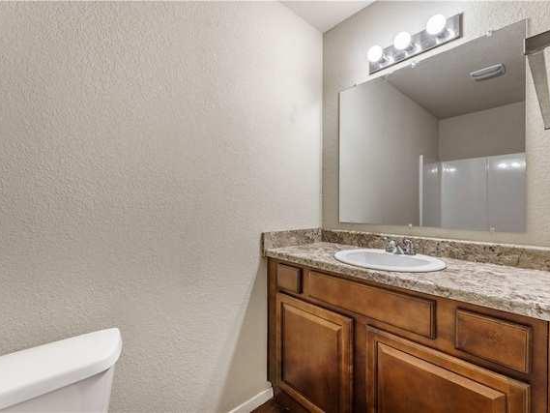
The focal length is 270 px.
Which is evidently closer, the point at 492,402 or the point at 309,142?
the point at 492,402

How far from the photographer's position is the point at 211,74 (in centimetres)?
130

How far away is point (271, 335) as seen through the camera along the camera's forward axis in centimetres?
154

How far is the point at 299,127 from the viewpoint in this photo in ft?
5.67

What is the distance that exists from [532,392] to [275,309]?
1.02m

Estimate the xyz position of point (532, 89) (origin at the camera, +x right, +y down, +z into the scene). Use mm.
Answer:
(1059, -483, 1154)

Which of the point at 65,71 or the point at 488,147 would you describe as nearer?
the point at 65,71

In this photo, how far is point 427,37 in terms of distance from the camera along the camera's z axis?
1.41 m

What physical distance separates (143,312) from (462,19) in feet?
6.47

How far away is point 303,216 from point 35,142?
1.35m

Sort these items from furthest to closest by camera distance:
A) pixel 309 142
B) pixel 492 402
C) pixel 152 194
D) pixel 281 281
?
pixel 309 142 → pixel 281 281 → pixel 152 194 → pixel 492 402

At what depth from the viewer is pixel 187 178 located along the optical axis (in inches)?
48.0

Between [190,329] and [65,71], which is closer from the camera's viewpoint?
[65,71]

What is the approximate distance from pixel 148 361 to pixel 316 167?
1427 millimetres

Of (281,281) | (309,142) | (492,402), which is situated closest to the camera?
(492,402)

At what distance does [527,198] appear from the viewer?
3.79 ft

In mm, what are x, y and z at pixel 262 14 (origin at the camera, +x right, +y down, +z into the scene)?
(-75, -1083, 1519)

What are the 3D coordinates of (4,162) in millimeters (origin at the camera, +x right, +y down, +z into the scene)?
(-853, -140, 812)

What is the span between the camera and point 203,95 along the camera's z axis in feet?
4.20

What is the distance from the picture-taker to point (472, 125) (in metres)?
1.31

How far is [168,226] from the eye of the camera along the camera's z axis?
116 cm

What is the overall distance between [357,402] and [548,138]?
131cm

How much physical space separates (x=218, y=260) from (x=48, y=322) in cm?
67
